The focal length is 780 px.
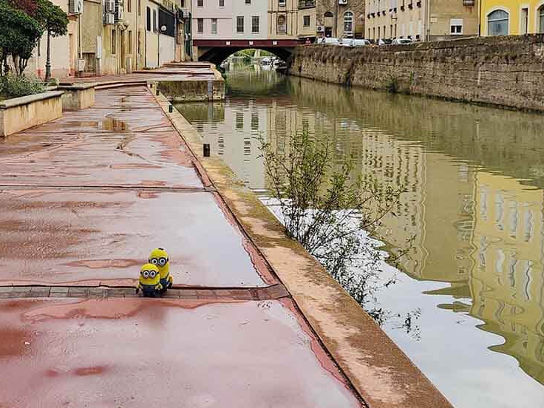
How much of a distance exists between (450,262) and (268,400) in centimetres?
568

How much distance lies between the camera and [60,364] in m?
3.75

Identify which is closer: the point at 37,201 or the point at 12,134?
the point at 37,201

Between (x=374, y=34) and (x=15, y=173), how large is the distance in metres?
63.6

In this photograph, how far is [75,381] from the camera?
3.60 metres

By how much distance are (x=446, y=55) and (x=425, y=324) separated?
29.1 meters

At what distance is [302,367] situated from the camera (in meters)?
3.93

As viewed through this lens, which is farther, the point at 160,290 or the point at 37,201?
the point at 37,201

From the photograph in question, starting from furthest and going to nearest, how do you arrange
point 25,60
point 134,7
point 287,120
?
point 134,7 > point 287,120 > point 25,60

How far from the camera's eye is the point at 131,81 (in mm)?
33339

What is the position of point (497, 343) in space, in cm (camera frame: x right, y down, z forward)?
(173, 106, 652)

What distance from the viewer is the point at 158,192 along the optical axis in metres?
8.50

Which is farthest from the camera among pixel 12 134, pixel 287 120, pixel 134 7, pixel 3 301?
pixel 134 7

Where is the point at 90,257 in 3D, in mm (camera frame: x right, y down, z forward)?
(-1335, 395, 5669)

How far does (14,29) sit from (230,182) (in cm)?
976

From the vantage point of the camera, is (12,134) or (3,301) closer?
(3,301)

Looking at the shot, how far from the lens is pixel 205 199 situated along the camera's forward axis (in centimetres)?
815

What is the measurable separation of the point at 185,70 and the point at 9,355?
45625mm

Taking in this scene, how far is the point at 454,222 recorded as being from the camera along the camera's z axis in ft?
35.8

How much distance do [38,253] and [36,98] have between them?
1100cm

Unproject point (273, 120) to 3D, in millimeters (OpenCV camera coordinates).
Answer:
(48, -2989, 27857)

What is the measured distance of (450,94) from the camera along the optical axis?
33752mm

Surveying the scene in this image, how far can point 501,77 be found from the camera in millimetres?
29436
